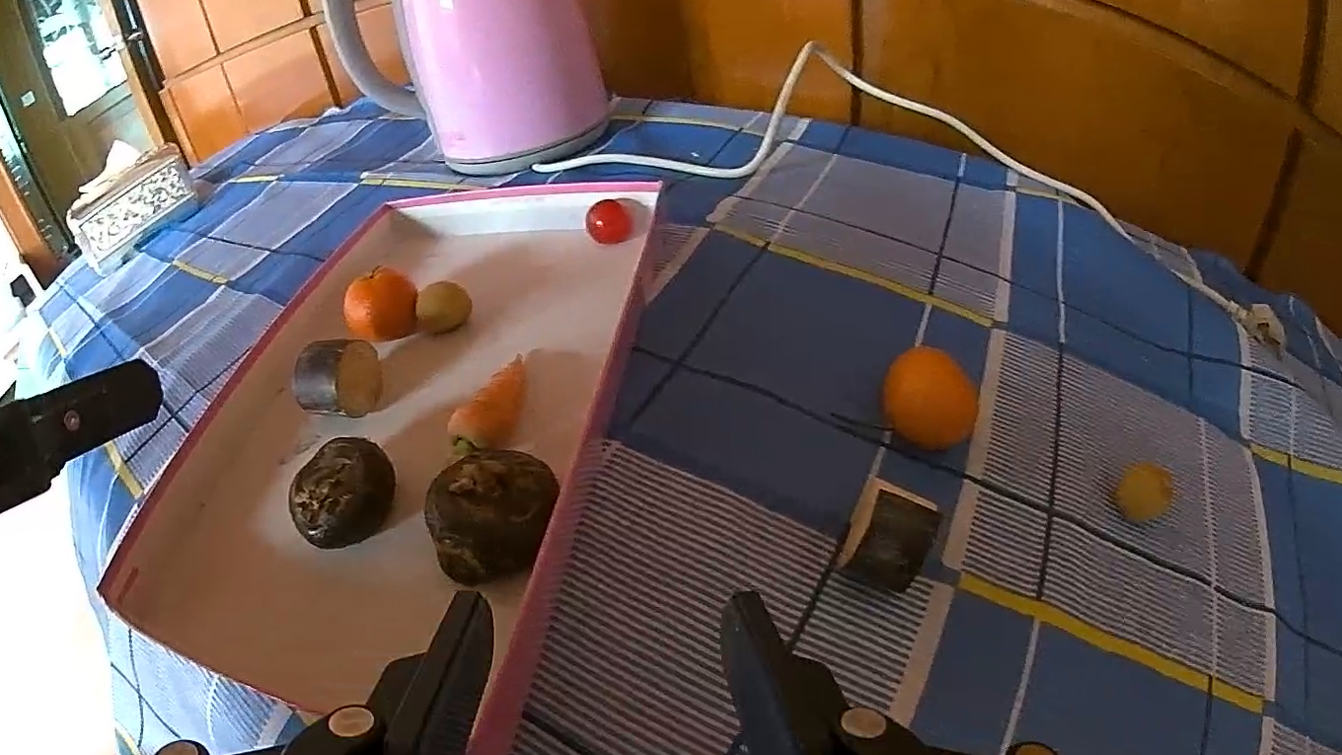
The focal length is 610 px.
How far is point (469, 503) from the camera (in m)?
0.19
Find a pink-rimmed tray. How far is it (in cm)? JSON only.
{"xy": [215, 571], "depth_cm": 21.7}
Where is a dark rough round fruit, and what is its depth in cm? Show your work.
Location: (489, 504)
Edges: (430, 533), (557, 493)
Size in the image = √((557 − 430)² + (533 − 493)²) = 133 px
Actual size ≈ 4.4 cm
Depth = focal length × actual size / size in the image = 610 × 4.4 / 133 = 20.2 cm
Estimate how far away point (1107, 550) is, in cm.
17.5
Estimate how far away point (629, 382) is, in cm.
26.0
